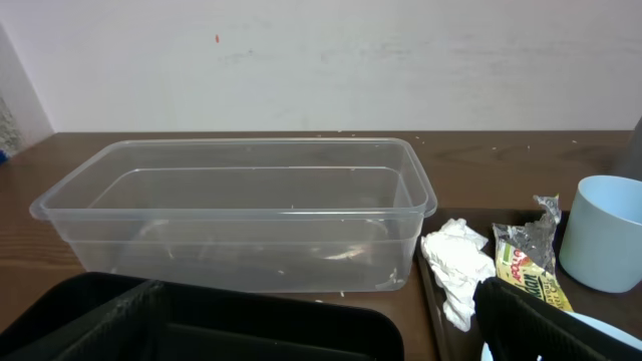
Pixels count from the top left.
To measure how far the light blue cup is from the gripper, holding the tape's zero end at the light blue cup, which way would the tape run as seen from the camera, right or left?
left
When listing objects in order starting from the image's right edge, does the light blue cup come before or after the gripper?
before
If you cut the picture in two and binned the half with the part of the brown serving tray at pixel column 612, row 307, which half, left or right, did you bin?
right
